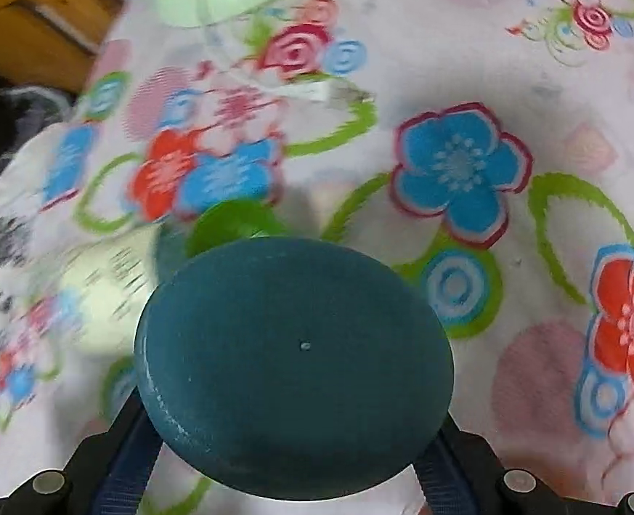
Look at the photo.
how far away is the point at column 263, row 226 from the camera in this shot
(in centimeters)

20.4 cm

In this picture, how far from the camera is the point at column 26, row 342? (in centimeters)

29.7 cm

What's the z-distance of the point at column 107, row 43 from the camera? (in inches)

14.0 in

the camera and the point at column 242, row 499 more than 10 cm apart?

Yes

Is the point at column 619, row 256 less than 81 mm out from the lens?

No

